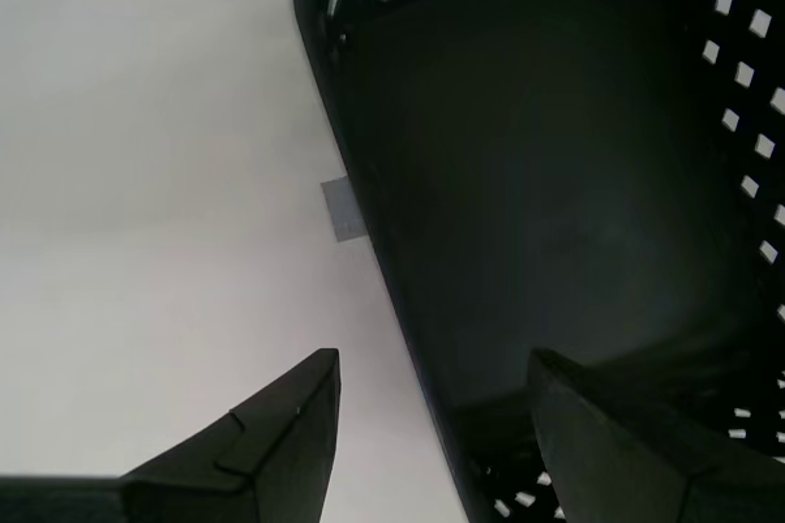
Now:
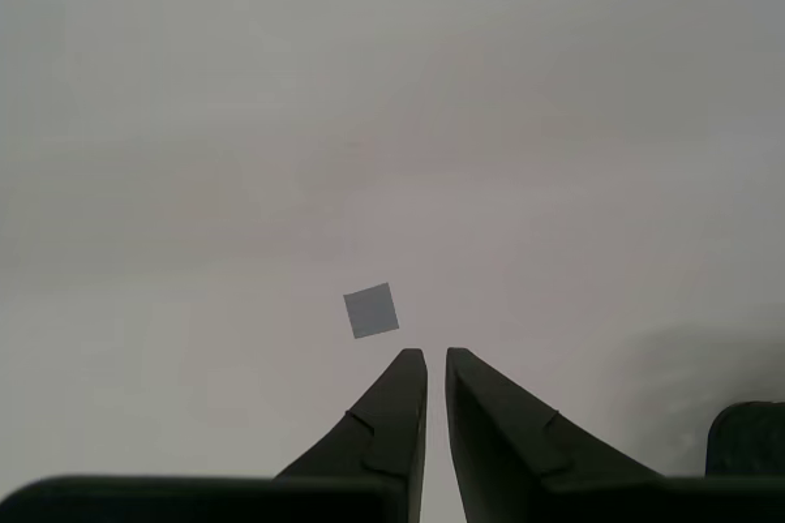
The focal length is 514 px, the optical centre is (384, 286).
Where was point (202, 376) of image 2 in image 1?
[137, 291]
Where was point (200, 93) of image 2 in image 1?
out of view
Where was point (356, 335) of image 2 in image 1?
[337, 238]
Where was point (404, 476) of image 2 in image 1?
on the gripper
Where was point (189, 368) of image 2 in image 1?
[120, 281]
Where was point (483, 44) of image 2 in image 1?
out of view
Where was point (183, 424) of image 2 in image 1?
[118, 352]
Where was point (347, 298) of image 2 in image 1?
[324, 187]
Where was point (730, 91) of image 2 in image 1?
out of view
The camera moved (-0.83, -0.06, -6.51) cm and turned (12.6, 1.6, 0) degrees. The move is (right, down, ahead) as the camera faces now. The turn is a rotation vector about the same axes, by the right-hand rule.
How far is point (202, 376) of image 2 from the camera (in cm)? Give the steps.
Match in image 1: (137, 291)
Lens distortion: small
With the camera's turn undone = (137, 291) rotated by (-12.6, -1.6, 0) degrees = (112, 407)
Parallax in x = 112 - 202 = -90 px
Pixels from centre = 112 - 384 = -272 px
Depth = (focal length · move right - pixels from centre · move ahead) / parallax = (514 · (-0.83) - (-272) · (-6.51)) / (-90) = (-426.62 - 1770.72) / (-90) = -2197.34 / (-90) = 24.4 cm
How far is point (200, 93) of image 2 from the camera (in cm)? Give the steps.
Match in image 1: out of view, so can't triangulate
Estimated depth ≈ 26.5 cm
